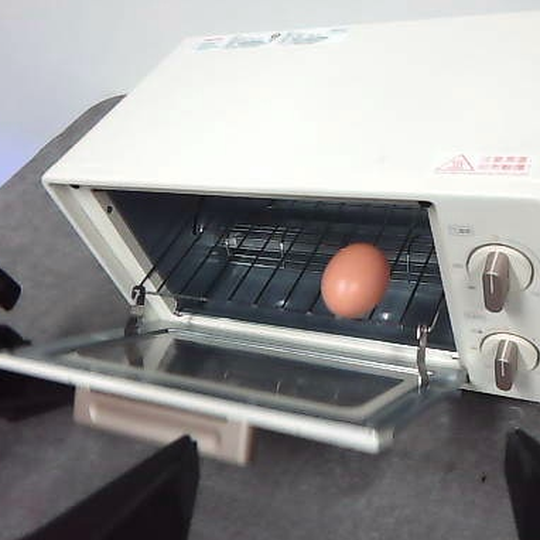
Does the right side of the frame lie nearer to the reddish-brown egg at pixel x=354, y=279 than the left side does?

yes

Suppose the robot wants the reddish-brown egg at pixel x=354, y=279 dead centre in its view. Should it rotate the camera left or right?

right

